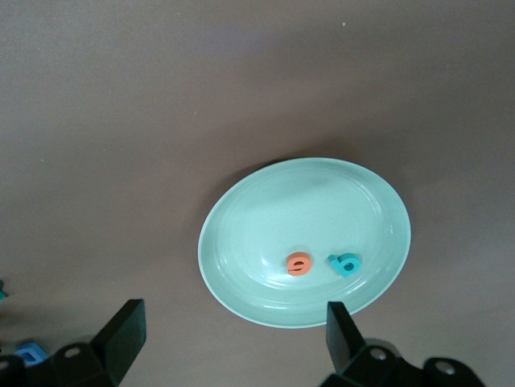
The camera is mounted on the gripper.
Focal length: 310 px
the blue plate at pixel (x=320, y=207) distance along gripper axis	13 centimeters.
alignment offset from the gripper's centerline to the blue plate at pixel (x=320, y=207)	Right: 7 centimeters and up: 3 centimeters.
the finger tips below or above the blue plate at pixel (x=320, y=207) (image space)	Below.
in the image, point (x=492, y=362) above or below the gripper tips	Below.
